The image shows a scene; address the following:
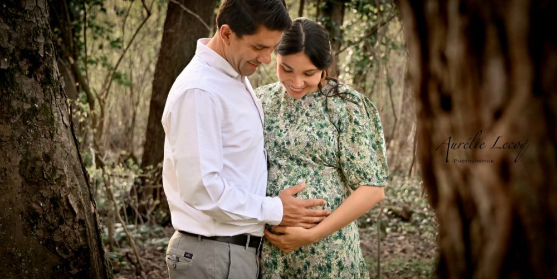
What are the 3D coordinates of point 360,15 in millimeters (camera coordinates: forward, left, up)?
(7148, -1164, 1768)

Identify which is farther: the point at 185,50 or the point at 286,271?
the point at 185,50

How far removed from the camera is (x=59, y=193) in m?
2.15

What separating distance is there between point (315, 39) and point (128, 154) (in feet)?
19.7

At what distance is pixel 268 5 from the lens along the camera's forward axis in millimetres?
2266

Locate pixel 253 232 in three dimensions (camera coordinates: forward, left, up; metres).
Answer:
(2.31, 0.11, -0.43)

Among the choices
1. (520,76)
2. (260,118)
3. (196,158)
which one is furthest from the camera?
(260,118)

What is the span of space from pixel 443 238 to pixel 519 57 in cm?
41

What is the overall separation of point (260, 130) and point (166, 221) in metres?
4.36

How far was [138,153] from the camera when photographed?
35.0 ft

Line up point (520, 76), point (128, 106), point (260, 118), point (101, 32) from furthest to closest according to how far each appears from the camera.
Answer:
point (128, 106) > point (101, 32) > point (260, 118) > point (520, 76)

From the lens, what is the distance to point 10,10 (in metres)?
2.05

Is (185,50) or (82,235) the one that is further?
(185,50)

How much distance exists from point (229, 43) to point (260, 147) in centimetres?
50

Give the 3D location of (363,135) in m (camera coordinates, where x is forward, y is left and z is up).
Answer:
(2.37, -0.40, 0.02)

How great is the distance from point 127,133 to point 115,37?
5.80 feet

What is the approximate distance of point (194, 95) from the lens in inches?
81.2

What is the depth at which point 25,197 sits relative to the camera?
6.81ft

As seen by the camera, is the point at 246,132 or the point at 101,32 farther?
the point at 101,32

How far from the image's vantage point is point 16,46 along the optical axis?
206 centimetres

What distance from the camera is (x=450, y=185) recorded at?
1.06 meters

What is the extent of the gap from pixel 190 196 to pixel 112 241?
3.68 meters

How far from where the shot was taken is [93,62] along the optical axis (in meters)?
6.82
